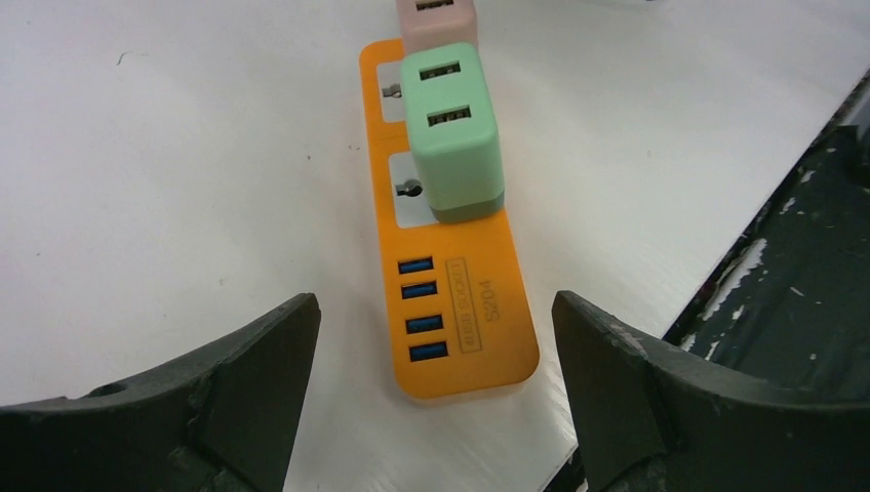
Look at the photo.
Is the plug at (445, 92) under 4 cm across? True or false?
Answer: true
From what you can see on screen, is the plug up or down from the orange socket strip?
Answer: up
